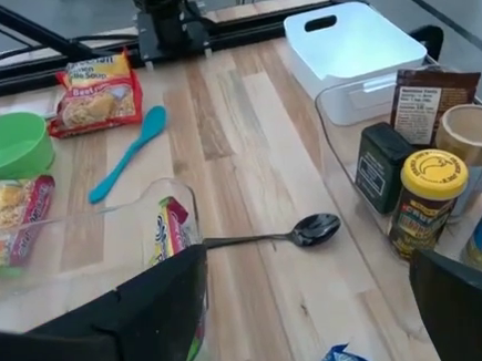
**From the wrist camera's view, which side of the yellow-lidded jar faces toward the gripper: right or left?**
left

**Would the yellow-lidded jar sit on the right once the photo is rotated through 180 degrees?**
no

